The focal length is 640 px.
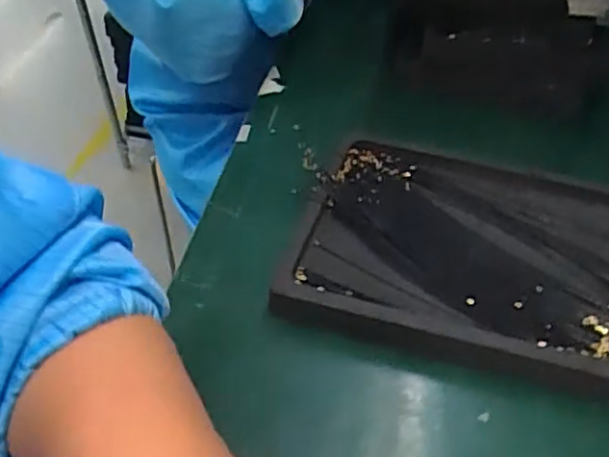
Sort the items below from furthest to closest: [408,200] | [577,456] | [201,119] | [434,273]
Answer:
1. [201,119]
2. [408,200]
3. [434,273]
4. [577,456]

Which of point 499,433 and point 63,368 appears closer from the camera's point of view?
point 63,368

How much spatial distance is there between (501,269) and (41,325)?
0.25 metres

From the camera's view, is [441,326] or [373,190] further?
[373,190]

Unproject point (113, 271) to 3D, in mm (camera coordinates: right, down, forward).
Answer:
(-75, 17, 263)

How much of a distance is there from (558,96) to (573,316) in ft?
0.68

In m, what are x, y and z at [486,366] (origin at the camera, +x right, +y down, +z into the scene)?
(0.093, 0.070, 0.323)

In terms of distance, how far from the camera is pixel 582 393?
31.5 centimetres

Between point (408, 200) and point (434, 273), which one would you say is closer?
point (434, 273)

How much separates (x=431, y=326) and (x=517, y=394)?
0.179ft

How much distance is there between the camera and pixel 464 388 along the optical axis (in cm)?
32.1

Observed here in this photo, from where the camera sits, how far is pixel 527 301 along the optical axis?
13.72 inches

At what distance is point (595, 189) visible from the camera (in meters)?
0.42

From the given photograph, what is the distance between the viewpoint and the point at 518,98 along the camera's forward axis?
1.663 feet

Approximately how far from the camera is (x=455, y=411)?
0.32 metres

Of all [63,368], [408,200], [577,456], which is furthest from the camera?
[408,200]

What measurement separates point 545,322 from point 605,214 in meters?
0.10

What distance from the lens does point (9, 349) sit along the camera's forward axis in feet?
0.76

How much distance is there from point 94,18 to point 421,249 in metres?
1.31

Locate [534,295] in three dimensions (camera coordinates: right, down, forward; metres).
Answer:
(0.129, 0.038, 0.352)

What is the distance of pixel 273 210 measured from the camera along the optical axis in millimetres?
411

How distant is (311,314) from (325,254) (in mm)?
48

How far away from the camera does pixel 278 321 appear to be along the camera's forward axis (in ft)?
1.14
